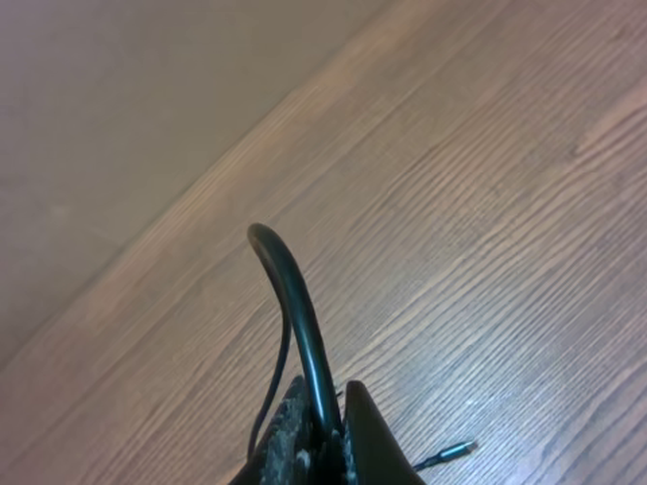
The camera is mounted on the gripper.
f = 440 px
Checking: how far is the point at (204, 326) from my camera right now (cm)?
Approximately 53.5 centimetres
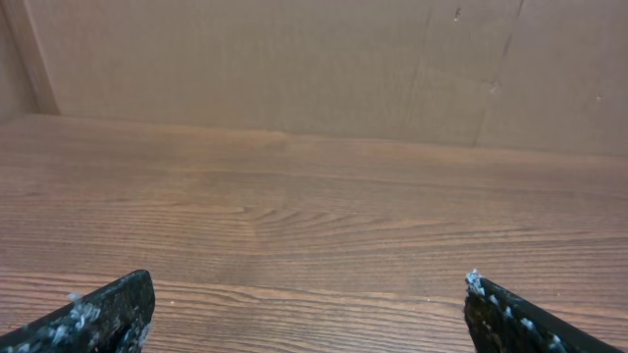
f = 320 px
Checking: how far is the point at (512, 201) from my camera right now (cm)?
Approximately 46.2 centimetres
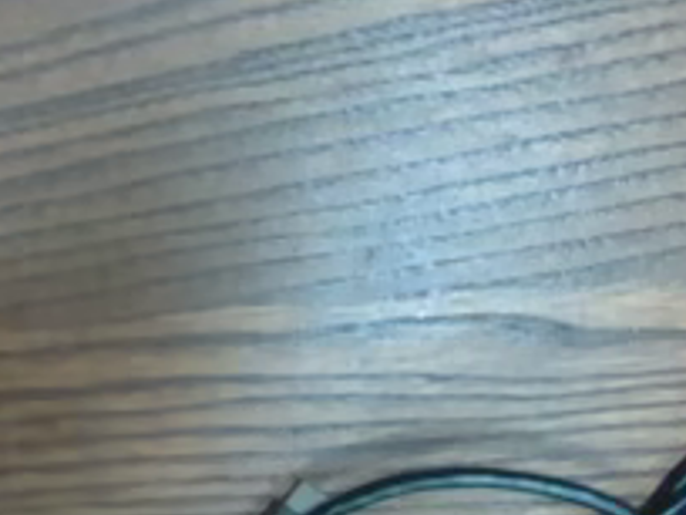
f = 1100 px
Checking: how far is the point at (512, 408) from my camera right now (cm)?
Approximately 27.1 centimetres
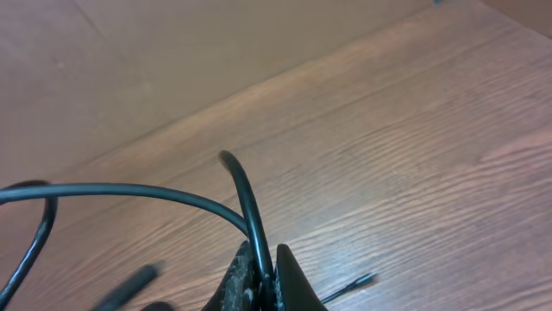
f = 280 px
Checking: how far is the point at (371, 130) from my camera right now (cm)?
Approximately 50.6 centimetres
